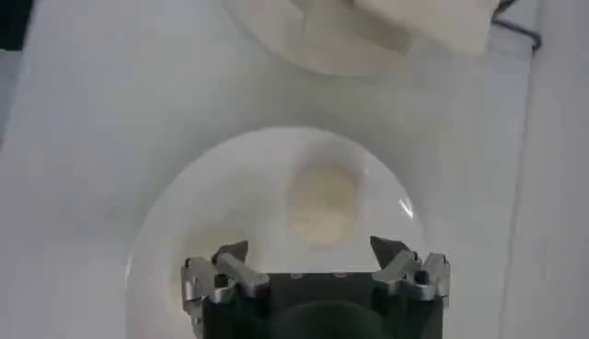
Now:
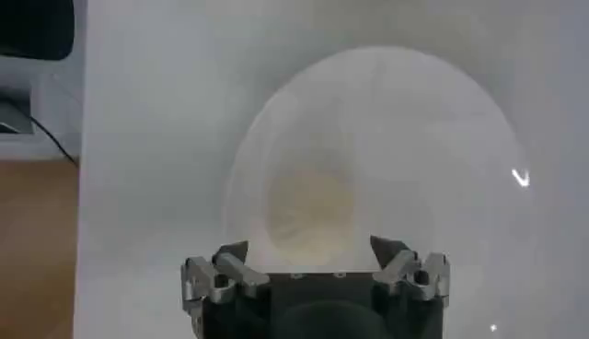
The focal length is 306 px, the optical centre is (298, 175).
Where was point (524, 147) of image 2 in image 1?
[426, 228]
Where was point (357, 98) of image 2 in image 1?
[278, 168]
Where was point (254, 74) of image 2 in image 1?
[185, 134]
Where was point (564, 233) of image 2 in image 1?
[452, 307]
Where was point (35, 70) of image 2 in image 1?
out of view
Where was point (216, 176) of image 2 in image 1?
[131, 224]
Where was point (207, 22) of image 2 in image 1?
[147, 82]
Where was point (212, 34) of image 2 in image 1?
[150, 93]
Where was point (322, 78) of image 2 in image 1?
[247, 148]
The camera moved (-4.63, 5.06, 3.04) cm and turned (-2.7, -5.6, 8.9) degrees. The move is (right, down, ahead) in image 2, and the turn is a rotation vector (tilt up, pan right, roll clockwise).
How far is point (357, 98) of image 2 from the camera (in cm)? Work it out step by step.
Same point in image 1: (278, 168)
Lens distortion: small
Without the rotation = (278, 168) rotated by (2.7, 5.6, -8.9) degrees = (306, 154)
Disparity in y = 154 − 98 = 56 px
Pixels from centre = 154 − 175 = -21 px
Depth = (focal length × move down − pixels from centre × move ahead) / disparity = (306 × 5.06 − (-21) × 3.04) / 56 = (1548.36 − (-63.84)) / 56 = 1612.2 / 56 = 28.8 cm
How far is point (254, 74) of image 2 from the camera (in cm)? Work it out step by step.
Same point in image 1: (185, 134)
Lens distortion: small
Without the rotation = (185, 134) rotated by (2.7, 5.6, -8.9) degrees = (211, 136)
Disparity in y = 136 − 74 = 62 px
Pixels from centre = 136 − 175 = -39 px
Depth = (focal length × move down − pixels from centre × move ahead) / disparity = (306 × 5.06 − (-39) × 3.04) / 62 = (1548.36 − (-118.56)) / 62 = 1666.92 / 62 = 26.9 cm
